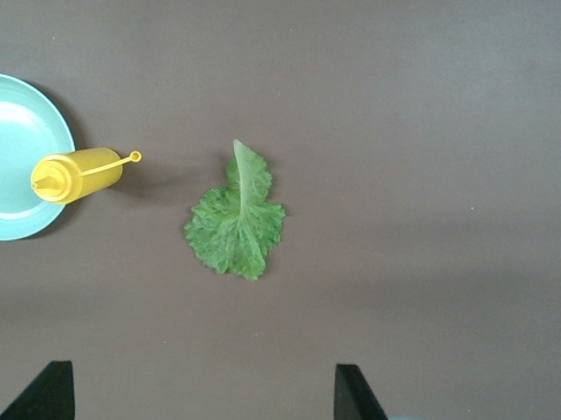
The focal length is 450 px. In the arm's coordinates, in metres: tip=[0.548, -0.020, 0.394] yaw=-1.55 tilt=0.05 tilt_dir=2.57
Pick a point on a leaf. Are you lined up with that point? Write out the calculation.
Leaf: pixel (233, 228)
Where the gripper would land: (235, 210)
Gap right in the picture ≈ -0.003 m
Gap up in the picture ≈ -0.022 m
Picture right, in the arm's axes = (cos(yaw), sin(yaw)) = (cos(-1.55), sin(-1.55)) = (0.021, -1.000)
Picture up, in the arm's axes = (-sin(yaw), cos(yaw)) = (1.000, 0.021)
Move = gap right × picture right + gap up × picture up = -0.003 × (0.021, -1.000) + (-0.022) × (1.000, 0.021) = (-0.022, 0.003) m
Target = tip + move = (0.548, -0.020) + (-0.022, 0.003) = (0.526, -0.017) m
Length of the move = √((-0.022)² + 0.003²) = 0.022 m
Lined up (within 0.02 m)? 0.022 ≥ 0.02, so no
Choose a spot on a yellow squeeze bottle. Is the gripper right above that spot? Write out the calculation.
Yellow squeeze bottle: pixel (65, 176)
Where the gripper would land: (235, 210)
Gap right in the picture ≈ -0.149 m
Gap up in the picture ≈ 0.055 m
Picture right, in the arm's axes = (cos(yaw), sin(yaw)) = (cos(-1.55), sin(-1.55)) = (0.021, -1.000)
Picture up, in the arm's axes = (-sin(yaw), cos(yaw)) = (1.000, 0.021)
Move = gap right × picture right + gap up × picture up = -0.149 × (0.021, -1.000) + 0.055 × (1.000, 0.021) = (0.052, 0.150) m
Target = tip + move = (0.548, -0.020) + (0.052, 0.150) = (0.600, 0.130) m
Length of the move = √(0.052² + 0.150²) = 0.159 m
Lined up (within 0.02 m)? 0.159 ≥ 0.02, so no
